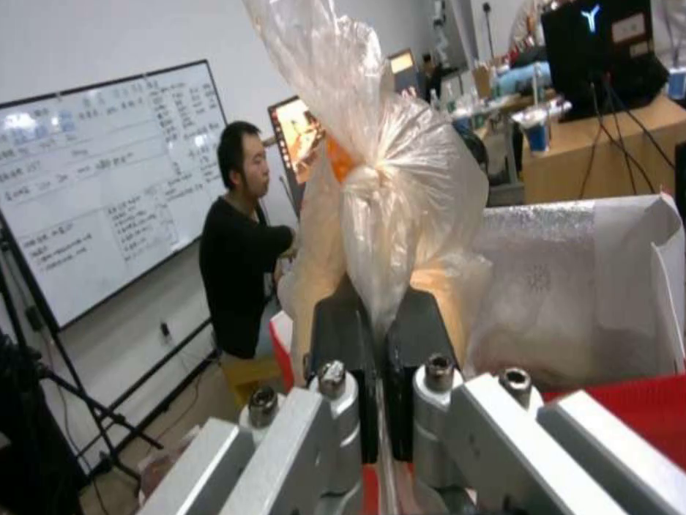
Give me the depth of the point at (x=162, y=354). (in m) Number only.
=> 2.50
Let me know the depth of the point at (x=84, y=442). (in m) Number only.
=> 2.03
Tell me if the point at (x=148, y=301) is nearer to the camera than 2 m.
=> no
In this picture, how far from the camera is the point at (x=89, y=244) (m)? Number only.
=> 1.98
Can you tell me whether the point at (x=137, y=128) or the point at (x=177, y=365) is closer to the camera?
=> point at (x=137, y=128)
